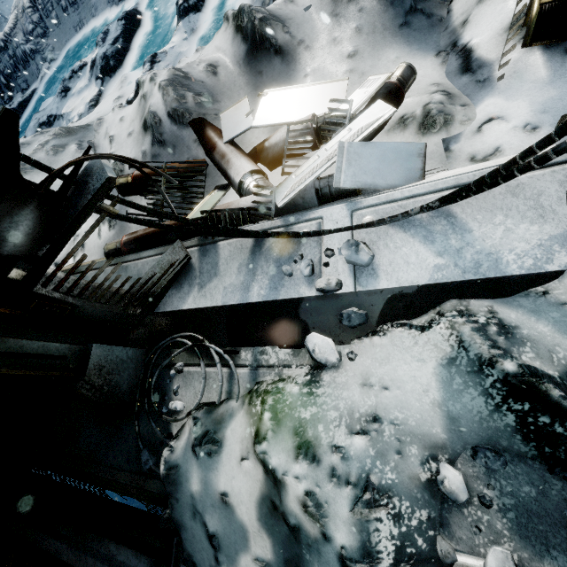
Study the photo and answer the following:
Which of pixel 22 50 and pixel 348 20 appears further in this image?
pixel 22 50

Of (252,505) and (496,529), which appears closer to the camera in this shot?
(496,529)

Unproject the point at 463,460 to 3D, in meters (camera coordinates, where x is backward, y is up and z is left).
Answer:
(-1.19, -0.74, -0.76)

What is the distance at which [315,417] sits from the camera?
136 centimetres

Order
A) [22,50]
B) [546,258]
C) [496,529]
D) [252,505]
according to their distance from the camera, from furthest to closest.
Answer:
[22,50]
[252,505]
[546,258]
[496,529]

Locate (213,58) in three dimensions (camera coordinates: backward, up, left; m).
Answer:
(-3.48, 2.75, 0.85)

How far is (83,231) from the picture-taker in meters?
3.69

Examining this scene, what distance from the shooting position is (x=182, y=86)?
324cm

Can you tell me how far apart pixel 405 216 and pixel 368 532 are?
1457 mm

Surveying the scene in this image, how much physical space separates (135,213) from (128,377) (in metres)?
1.78

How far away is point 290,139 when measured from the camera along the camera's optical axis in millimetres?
2242

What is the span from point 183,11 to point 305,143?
6.71 meters

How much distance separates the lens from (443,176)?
5.31 feet

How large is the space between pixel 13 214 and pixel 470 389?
88.3 inches

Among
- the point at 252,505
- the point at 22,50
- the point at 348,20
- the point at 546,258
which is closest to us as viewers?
the point at 546,258

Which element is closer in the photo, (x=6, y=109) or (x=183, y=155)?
(x=6, y=109)

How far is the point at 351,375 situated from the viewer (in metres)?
1.46

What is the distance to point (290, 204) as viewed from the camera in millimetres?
2039

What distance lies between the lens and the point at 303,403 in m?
1.41

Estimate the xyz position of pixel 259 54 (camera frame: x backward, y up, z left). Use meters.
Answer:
(-3.22, 2.60, 0.28)

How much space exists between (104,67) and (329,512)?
33.7 ft

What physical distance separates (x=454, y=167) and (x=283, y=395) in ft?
5.73

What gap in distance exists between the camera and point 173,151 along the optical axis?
3.19 m
